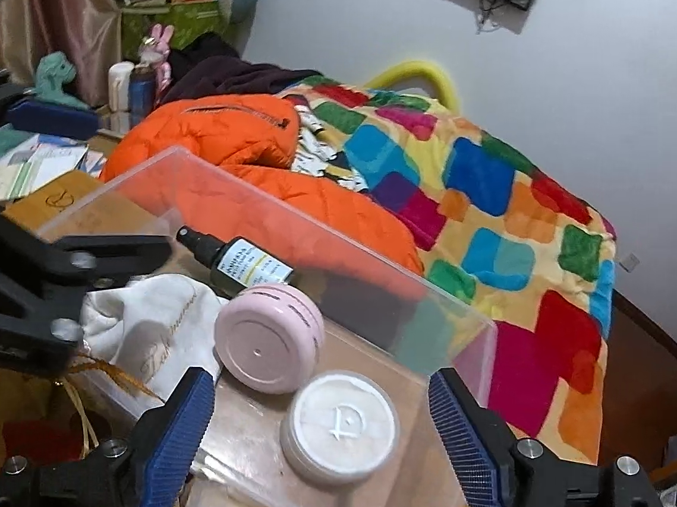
Question: Can you tell how far the pink round case is from the camera, in centimeters? No need to be exact. Write numbers in words.
Answer: nineteen centimetres

Question: How wide does the pink round case measure, in centimeters? No need to be exact. Write numbers in words.
Answer: six centimetres

